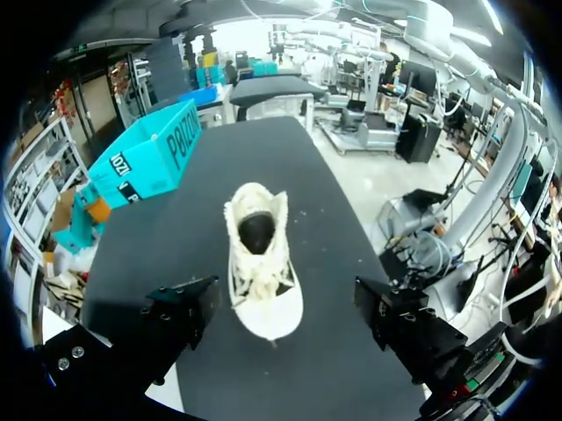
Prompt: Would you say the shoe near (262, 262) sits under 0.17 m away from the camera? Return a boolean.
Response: false

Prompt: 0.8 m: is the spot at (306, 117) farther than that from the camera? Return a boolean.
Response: true

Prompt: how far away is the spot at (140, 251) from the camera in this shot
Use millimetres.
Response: approx. 300 mm

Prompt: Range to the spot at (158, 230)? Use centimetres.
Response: approx. 33.8 cm

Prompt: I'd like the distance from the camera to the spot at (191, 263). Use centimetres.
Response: approx. 29.2 cm

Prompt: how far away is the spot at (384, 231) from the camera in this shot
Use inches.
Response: approx. 40.0 in

